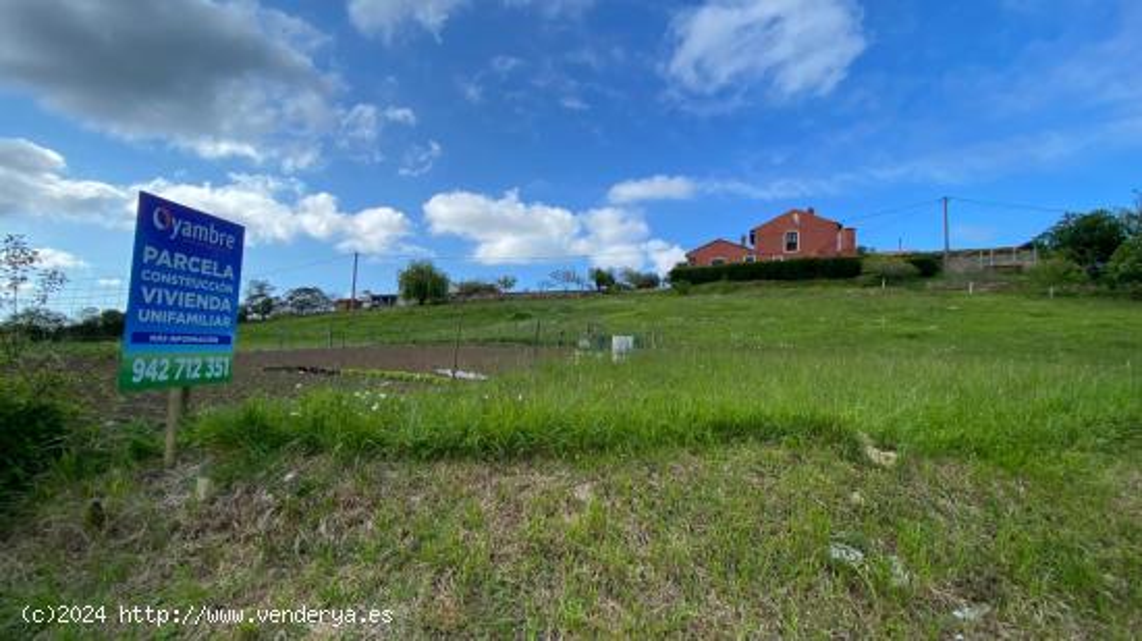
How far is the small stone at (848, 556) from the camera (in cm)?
258.2
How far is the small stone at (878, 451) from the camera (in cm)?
339.5
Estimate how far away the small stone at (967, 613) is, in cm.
235.4
